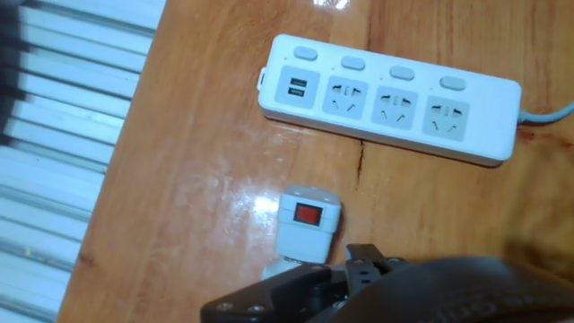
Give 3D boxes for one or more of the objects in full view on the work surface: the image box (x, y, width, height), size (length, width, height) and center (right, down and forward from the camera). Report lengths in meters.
- white plug adapter: [263, 185, 78, 94]; [0.073, 0.042, 0.079]; [0.013, 0.057, 0.314] m

